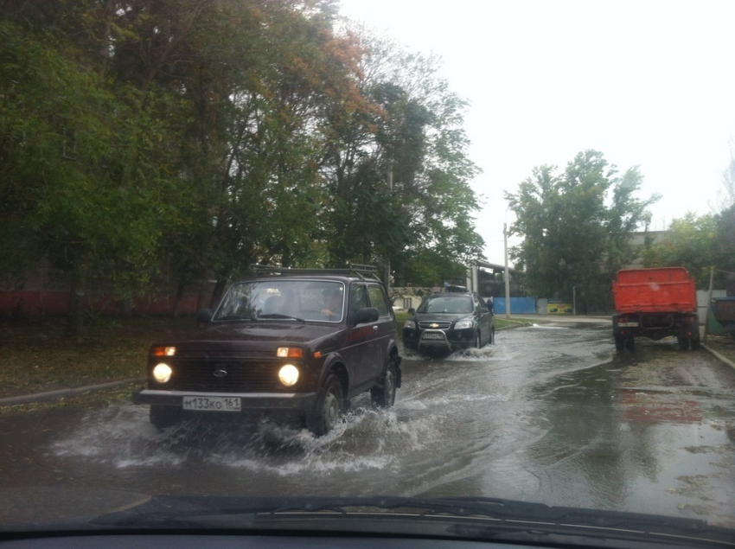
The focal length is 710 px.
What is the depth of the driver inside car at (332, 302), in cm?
856.2
